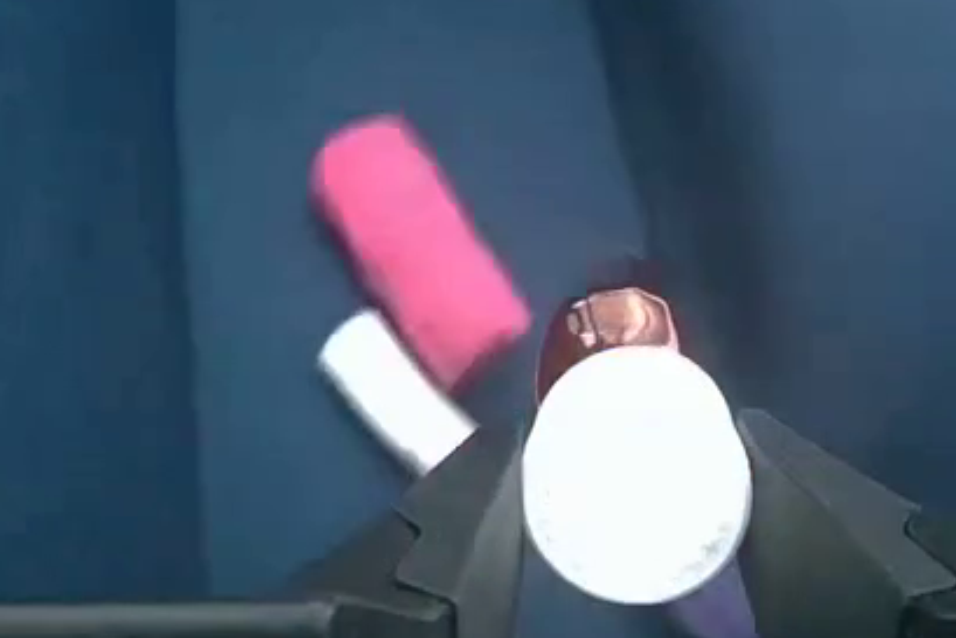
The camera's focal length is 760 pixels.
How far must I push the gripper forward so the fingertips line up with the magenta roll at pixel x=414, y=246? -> Still 17.5 cm.
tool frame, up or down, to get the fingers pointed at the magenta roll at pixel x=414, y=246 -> Go down.
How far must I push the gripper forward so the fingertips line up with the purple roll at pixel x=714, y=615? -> Still 10.5 cm.
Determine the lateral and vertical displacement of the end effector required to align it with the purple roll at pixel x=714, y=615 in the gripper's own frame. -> It's 4.4 cm to the right and 12.9 cm down.
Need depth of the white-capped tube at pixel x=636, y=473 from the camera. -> The depth is 8.7 cm.
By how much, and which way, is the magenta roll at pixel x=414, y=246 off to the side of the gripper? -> Just about 6.2 cm to the left.
